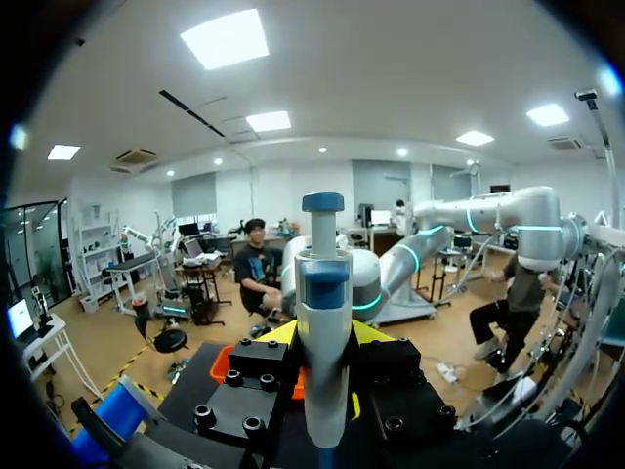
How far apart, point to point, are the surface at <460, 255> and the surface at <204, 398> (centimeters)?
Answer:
276.9 centimeters.
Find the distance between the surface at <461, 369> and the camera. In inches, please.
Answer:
46.8 inches.
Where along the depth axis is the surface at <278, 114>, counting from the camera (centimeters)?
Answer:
239.1 centimeters.
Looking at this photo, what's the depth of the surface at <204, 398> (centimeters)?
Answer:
40.7 centimeters.
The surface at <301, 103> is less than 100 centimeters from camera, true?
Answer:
No.
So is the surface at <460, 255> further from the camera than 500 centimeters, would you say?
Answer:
No.
